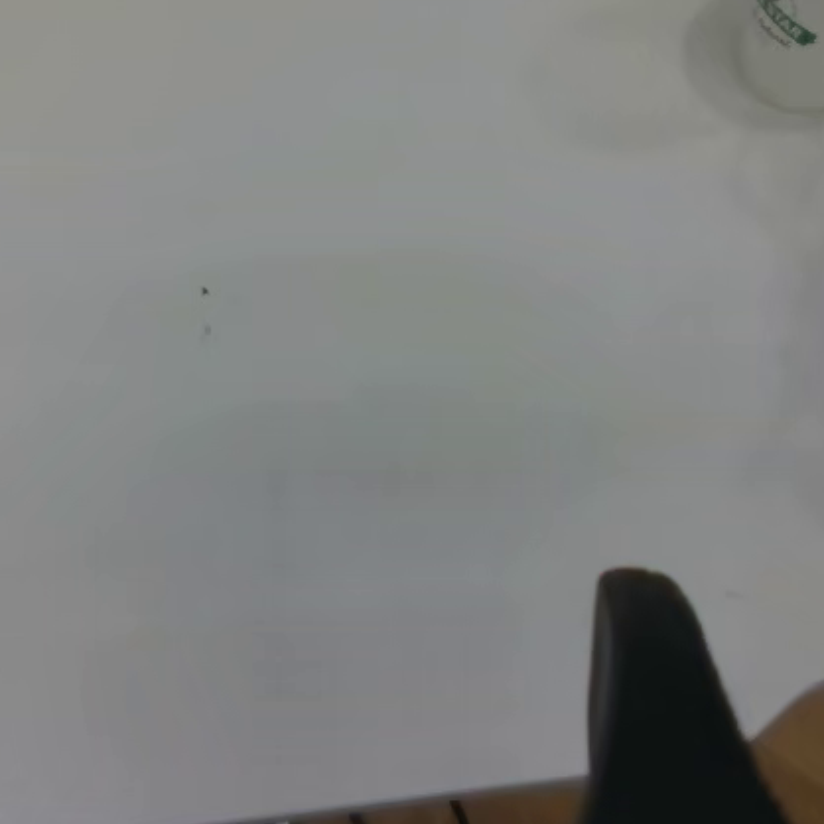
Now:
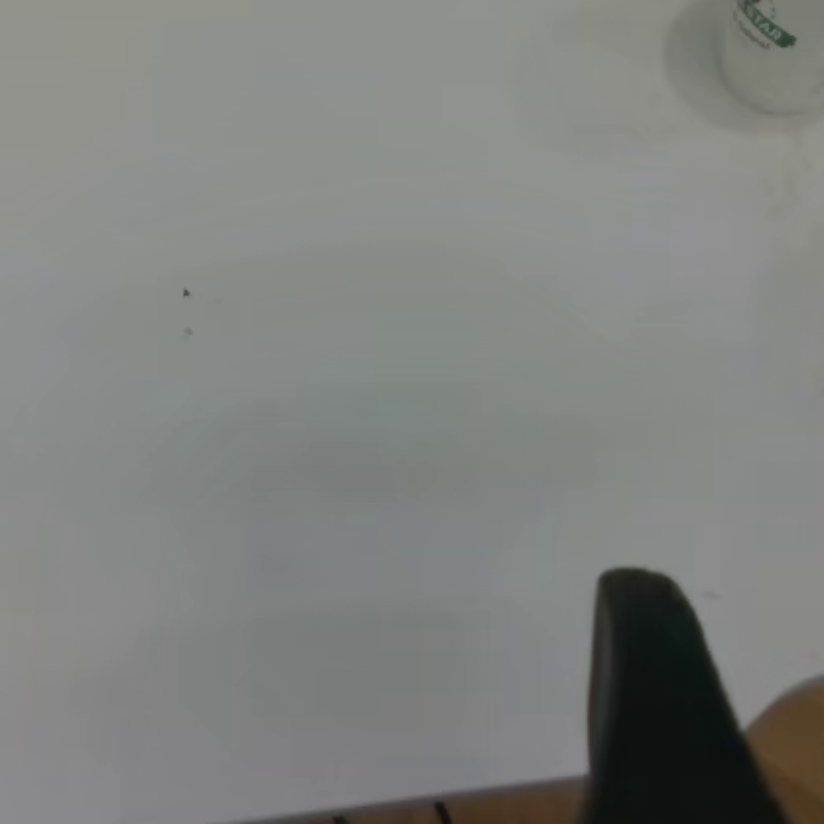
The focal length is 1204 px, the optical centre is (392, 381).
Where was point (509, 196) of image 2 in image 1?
[526, 194]
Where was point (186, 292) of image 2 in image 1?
[202, 290]
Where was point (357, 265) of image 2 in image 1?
[373, 263]
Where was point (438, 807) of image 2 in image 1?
[454, 806]
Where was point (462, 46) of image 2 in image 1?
[479, 44]
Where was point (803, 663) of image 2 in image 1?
[819, 665]
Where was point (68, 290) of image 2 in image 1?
[85, 287]
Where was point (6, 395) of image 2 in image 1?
[24, 391]
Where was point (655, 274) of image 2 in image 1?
[672, 274]
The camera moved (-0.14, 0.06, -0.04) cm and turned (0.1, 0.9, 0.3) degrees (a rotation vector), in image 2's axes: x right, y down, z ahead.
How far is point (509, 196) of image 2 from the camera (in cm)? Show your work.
In image 1: (526, 194)
Lens distortion: small
Without the rotation = (526, 194) rotated by (-0.1, -0.9, -0.3) degrees = (506, 196)
Shift in x = 506 - 509 = -3 px, too small to triangulate
Estimated depth ≈ 56.9 cm
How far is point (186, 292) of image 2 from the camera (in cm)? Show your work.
In image 1: (202, 290)
Lens distortion: small
Without the rotation = (202, 290) rotated by (-0.1, -0.9, -0.3) degrees = (182, 293)
Shift in x = 182 - 186 = -4 px, too small to triangulate
Estimated depth ≈ 55.2 cm
